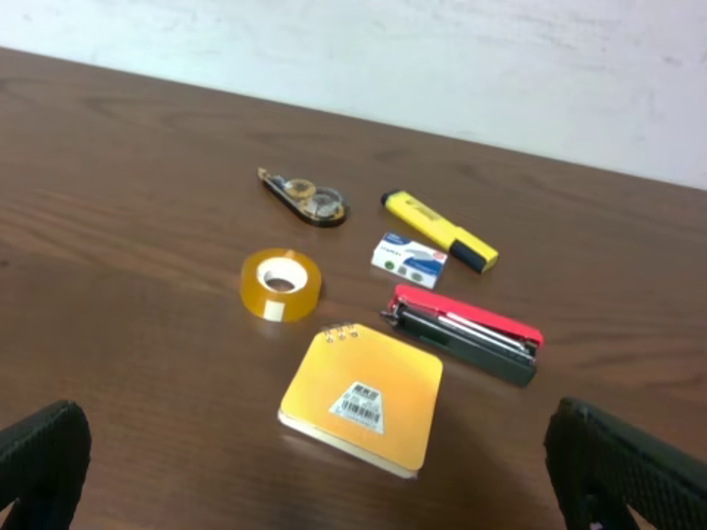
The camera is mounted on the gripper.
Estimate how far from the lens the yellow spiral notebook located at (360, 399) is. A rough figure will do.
Its depth is about 27 centimetres.
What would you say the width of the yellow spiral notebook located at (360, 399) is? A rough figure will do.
8 centimetres or so.
